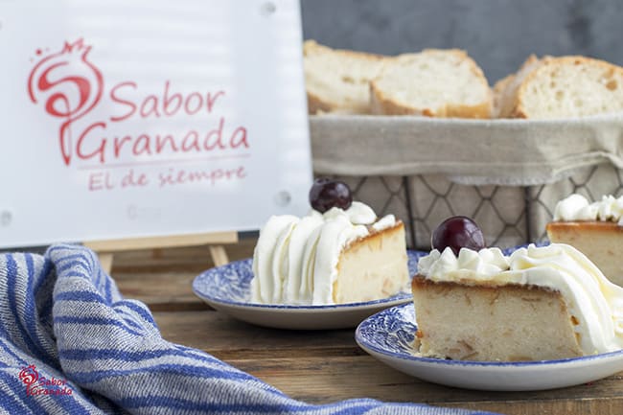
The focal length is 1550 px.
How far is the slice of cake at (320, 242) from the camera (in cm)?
87.0
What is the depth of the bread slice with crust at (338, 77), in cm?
113.7
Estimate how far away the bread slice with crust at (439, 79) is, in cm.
107.3
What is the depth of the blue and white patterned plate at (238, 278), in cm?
83.5
